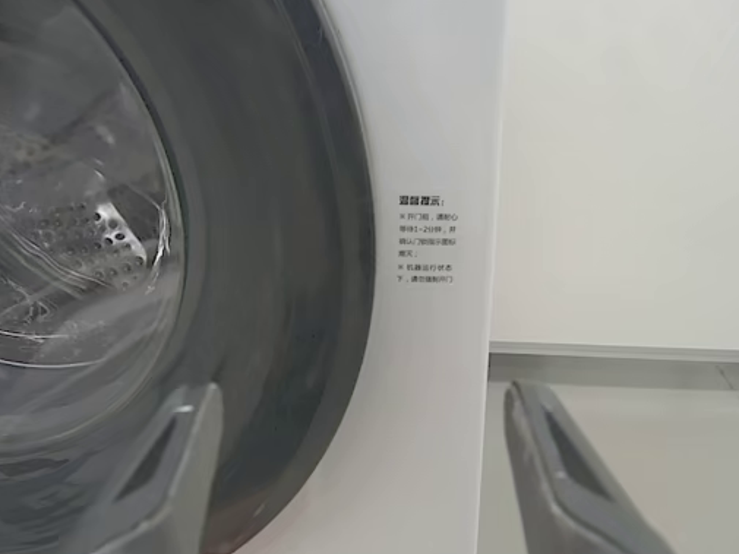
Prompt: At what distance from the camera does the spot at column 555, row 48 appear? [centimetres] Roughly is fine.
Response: It's about 90cm away.

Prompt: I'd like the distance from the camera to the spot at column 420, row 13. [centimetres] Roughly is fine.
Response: Estimated at 35cm.

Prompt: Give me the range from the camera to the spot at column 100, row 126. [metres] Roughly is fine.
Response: It's about 0.39m away.

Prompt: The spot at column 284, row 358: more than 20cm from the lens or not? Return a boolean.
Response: True

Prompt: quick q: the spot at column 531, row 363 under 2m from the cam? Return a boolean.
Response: True

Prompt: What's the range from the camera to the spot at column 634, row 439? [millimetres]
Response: About 985mm.

